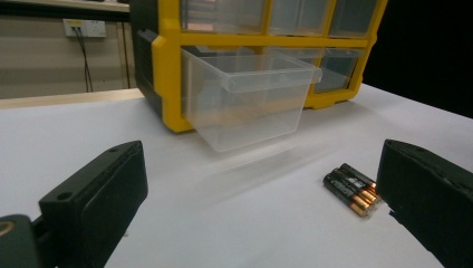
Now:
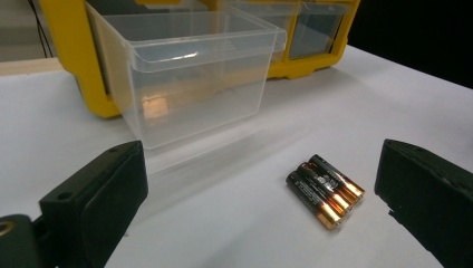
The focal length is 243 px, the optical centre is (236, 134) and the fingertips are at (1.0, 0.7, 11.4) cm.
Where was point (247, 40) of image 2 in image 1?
[295, 74]
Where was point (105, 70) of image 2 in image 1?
[185, 96]
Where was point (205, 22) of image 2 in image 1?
[253, 63]
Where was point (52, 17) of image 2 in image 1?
[161, 56]
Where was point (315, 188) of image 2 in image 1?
[347, 185]
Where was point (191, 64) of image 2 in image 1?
[260, 89]
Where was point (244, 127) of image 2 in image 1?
[283, 144]
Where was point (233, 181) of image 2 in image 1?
[280, 180]
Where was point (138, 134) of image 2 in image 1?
[214, 140]
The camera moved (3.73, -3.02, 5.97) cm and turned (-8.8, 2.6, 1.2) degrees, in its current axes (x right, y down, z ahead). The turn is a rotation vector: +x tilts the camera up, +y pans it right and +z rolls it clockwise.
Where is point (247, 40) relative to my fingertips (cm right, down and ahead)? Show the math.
Same point in image 1: (295, 74)
Lens distortion: small
With the camera's turn undone = (295, 74) rotated by (8.8, -2.6, -1.2) degrees = (284, 32)
Shift in x = 284 - 247 = 37 px
Pixels from centre = 284 - 236 = 48 px
Depth = (focal length × move right - pixels from centre × move ahead) / shift = (243 × 3.73 - 48 × 5.97) / 37 = (906.39 - 286.56) / 37 = 619.83 / 37 = 16.8 cm
Right of the camera = (x - centre x) × depth / focal length = (247 - 236) × 16.8 / 243 = 0.8 cm
Down from the camera = (y - centre y) × depth / focal length = (40 - 134) × 16.8 / 243 = -6.5 cm
From the fingertips = (right, down, depth) - fingertips = (0.8, -6.5, 16.8) - (1.0, 0.7, 11.4) = (-0.2, -7.2, 5.4) cm
Would the fingertips close on that exact spot? no
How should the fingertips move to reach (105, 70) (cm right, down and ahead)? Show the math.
Same point in image 1: (185, 96)
Lens distortion: small
With the camera's turn undone = (185, 96) rotated by (8.8, -2.6, -1.2) degrees = (170, 57)
Shift in x = 170 - 105 = 65 px
Pixels from centre = 170 - 236 = -66 px
Depth = (focal length × move right - pixels from centre × move ahead) / shift = (243 × 3.73 - (-66) × 5.97) / 65 = (906.39 - (-394.02)) / 65 = 1300.41 / 65 = 20.0 cm
Right of the camera = (x - centre x) × depth / focal length = (105 - 236) × 20.0 / 243 = -10.8 cm
Down from the camera = (y - centre y) × depth / focal length = (70 - 134) × 20.0 / 243 = -5.3 cm
From the fingertips = (right, down, depth) - fingertips = (-10.8, -5.3, 20.0) - (1.0, 0.7, 11.4) = (-11.8, -6.0, 8.6) cm
Would the fingertips close on that exact spot? no
